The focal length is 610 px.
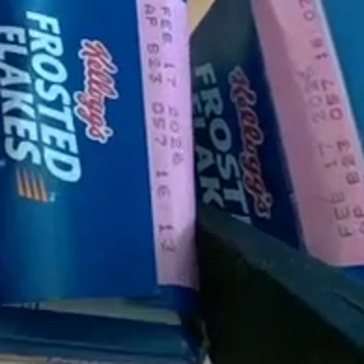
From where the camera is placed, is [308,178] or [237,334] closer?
[237,334]

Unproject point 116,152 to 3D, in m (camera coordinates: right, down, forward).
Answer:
(-0.010, -0.005, 0.096)

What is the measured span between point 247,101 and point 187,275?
45 millimetres

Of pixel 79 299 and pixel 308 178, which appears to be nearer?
pixel 79 299

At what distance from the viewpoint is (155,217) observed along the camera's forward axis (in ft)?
0.314

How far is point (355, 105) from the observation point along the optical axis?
119 millimetres

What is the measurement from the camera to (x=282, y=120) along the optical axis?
0.118m

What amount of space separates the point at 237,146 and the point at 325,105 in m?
0.021

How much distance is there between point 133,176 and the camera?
0.316ft

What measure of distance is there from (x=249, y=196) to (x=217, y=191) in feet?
0.050

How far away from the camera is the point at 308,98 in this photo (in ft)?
0.388

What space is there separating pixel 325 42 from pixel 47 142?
0.059m

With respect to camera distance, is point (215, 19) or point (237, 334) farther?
point (215, 19)

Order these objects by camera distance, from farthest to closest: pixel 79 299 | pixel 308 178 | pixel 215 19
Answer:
pixel 215 19 > pixel 308 178 > pixel 79 299

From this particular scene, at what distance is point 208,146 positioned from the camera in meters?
0.147

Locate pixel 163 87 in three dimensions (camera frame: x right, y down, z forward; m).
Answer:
(-0.003, -0.016, 0.104)

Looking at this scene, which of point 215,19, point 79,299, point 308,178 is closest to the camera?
point 79,299

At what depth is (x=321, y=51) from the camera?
0.397 ft

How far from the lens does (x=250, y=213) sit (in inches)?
5.08

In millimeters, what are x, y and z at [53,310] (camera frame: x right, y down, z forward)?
(-20, 21, 97)

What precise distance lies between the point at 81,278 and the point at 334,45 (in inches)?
2.64

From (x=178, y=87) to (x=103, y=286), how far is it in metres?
0.038

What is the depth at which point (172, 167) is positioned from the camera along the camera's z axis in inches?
3.96
